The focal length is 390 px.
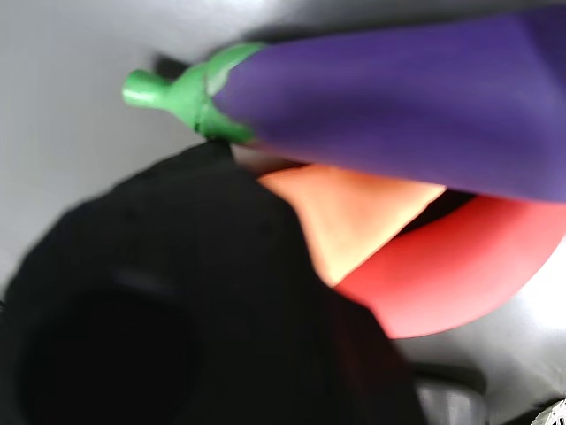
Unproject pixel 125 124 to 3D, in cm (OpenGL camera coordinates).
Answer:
(-5.7, 3.5, -13.4)

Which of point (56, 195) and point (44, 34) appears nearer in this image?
point (44, 34)

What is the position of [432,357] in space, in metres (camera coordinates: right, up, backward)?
(0.095, -0.086, -0.201)

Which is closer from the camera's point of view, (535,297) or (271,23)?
(271,23)

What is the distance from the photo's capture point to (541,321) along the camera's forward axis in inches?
6.41

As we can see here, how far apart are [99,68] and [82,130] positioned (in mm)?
30

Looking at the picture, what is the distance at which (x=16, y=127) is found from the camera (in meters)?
0.141

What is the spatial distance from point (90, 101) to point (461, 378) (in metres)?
0.272

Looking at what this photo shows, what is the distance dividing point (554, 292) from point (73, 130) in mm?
239

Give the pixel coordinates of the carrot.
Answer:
(348, 216)

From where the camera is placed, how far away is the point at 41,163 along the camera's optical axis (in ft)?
0.503

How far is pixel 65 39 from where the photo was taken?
112mm

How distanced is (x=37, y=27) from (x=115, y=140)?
0.201 feet

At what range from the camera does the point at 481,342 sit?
0.184m

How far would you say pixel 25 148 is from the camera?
0.149m

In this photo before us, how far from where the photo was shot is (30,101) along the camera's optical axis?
130mm

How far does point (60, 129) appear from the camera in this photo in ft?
0.455
